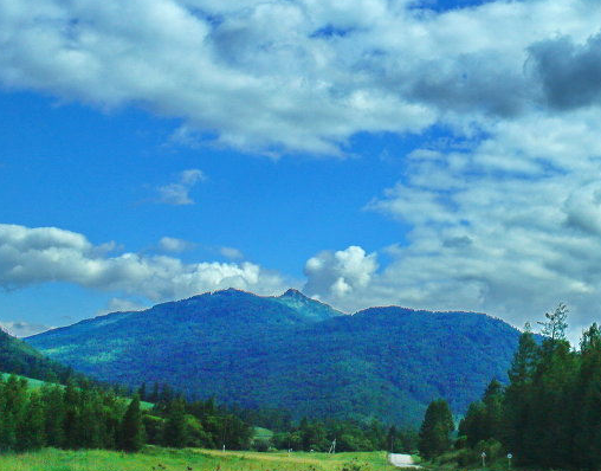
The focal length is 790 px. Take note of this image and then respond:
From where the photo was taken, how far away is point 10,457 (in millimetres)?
66721

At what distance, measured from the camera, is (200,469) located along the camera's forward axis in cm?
4959

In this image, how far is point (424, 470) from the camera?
58253mm

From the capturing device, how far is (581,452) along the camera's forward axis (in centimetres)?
6897

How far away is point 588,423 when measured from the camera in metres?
64.8

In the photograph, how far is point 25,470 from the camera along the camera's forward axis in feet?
141
